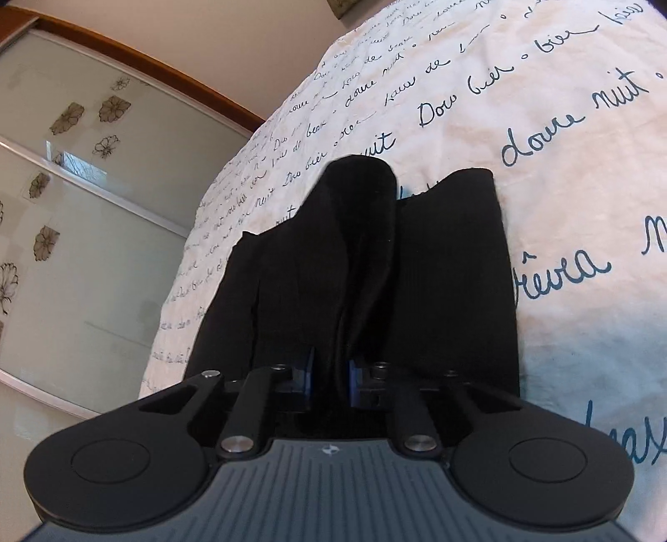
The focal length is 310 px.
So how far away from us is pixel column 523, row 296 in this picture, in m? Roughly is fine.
0.10 m
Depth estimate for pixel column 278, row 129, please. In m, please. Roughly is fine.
0.51 m
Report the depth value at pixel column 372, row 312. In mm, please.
131 mm
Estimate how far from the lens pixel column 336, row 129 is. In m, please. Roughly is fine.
0.31 m
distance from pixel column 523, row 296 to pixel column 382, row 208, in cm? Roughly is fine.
7 cm
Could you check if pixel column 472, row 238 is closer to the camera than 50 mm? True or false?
False
